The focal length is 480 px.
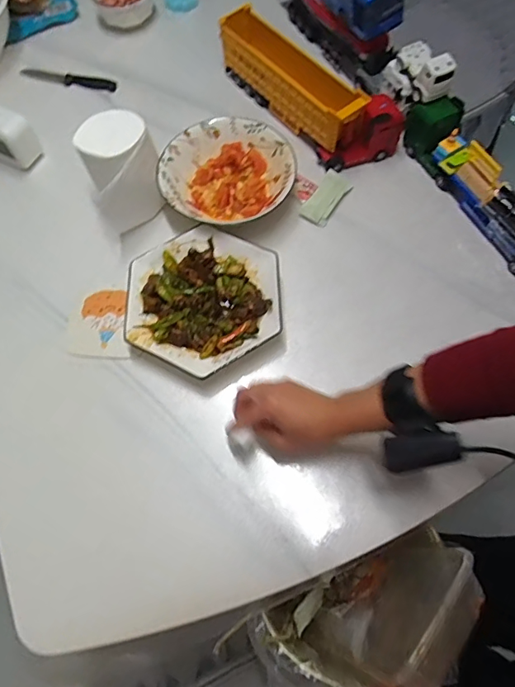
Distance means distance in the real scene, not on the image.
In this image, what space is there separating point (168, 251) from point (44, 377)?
0.232m

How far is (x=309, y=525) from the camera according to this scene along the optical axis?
0.542m

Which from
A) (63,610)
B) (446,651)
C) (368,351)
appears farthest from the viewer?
(368,351)

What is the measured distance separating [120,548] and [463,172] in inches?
26.30

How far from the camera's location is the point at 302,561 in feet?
1.717

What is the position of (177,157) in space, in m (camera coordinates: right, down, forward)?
(-0.116, -0.272, 0.696)

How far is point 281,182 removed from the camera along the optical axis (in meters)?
0.676

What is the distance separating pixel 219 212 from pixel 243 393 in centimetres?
29.8

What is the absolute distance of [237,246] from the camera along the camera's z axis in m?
0.650

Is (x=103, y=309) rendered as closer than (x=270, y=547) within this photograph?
No

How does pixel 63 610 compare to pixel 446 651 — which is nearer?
pixel 446 651

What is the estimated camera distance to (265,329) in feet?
1.944

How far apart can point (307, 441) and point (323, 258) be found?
0.286 meters

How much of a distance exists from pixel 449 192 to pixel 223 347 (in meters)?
0.414

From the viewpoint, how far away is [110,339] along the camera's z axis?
632 millimetres

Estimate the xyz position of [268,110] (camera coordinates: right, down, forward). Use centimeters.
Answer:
(1.8, -38.3, 78.5)

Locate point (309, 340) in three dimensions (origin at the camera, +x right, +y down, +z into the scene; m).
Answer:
(0.069, -0.004, 0.625)

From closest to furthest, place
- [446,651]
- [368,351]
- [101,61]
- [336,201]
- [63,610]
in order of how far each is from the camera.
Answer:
[446,651] < [63,610] < [368,351] < [336,201] < [101,61]

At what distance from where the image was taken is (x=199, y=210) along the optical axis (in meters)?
0.689

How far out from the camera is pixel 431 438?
17.21 inches

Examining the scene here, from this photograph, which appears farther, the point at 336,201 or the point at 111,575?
the point at 336,201

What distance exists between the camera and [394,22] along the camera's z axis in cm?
70.5

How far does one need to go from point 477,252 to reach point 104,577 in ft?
2.099
